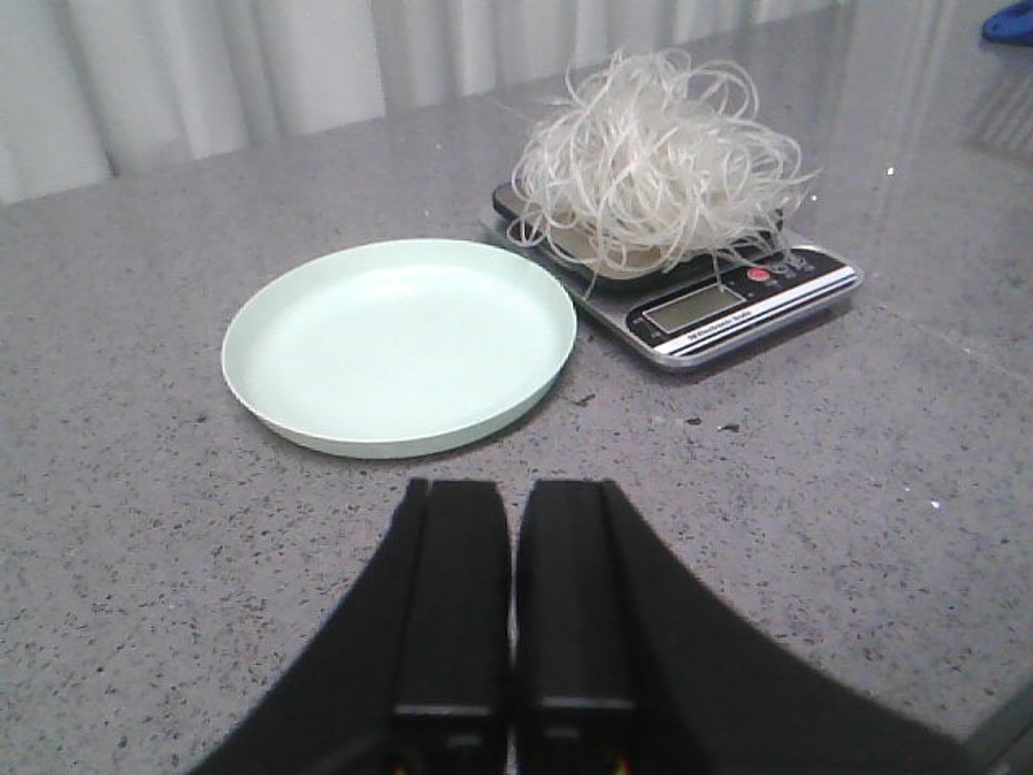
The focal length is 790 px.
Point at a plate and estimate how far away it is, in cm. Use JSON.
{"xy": [404, 347], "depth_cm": 43.1}
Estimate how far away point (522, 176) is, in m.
0.502
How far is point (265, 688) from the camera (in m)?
0.273
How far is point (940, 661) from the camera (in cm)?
27.2
